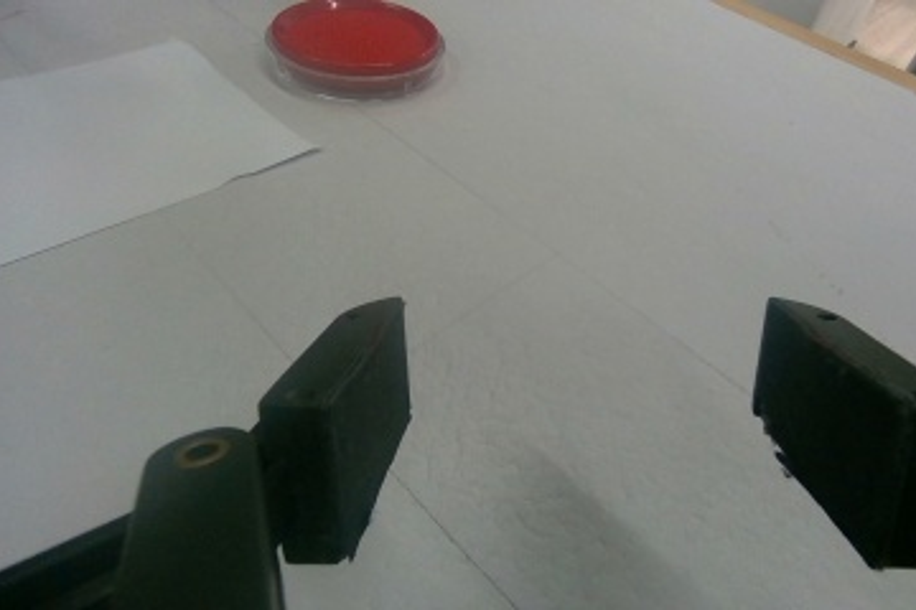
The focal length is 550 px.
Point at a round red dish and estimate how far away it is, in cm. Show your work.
Position in the image: (357, 47)
Endpoints: (270, 48), (441, 48)
Span in the image = 441 − 270 = 171 px
Actual span ≈ 7.3 cm
Distance = focal length × actual span / span in the image = 550 × 7.3 / 171 = 23.5 cm
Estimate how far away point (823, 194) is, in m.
0.246
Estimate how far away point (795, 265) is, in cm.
20.9
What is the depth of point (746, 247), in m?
0.212
